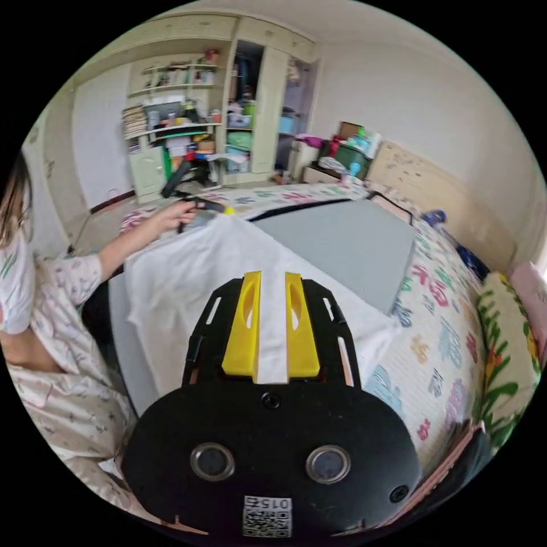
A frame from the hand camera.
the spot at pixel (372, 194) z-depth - 5 feet
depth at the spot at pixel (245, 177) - 10 feet
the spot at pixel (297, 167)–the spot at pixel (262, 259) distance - 9 feet
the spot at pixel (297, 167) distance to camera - 8 feet
